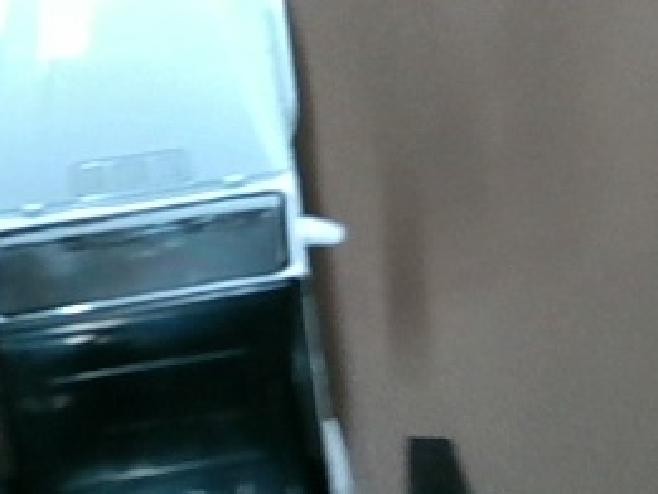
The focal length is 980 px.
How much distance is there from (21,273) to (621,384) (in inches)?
4.56

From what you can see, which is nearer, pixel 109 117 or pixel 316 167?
pixel 109 117

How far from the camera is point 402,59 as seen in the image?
17.1 centimetres

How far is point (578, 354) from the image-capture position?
19.0 cm

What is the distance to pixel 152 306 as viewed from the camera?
0.133 m

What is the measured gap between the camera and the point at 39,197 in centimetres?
13.7

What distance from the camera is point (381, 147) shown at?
174 mm

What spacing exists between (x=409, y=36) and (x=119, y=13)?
0.055m

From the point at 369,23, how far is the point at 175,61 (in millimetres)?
43

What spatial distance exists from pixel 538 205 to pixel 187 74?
7.3cm

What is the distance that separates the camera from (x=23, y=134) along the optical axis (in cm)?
13.7

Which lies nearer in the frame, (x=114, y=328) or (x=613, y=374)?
(x=114, y=328)

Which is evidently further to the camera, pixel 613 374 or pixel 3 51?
pixel 613 374

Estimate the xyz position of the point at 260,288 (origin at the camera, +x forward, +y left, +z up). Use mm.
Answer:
(135, 9, -5)

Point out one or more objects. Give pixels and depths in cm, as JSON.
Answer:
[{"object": "jeep", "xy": [119, 94], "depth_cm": 13.9}]

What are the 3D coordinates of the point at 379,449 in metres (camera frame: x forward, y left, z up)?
(0.189, -0.009, -0.037)

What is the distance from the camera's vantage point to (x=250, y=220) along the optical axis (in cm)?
13.9

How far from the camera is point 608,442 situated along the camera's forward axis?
19.5cm
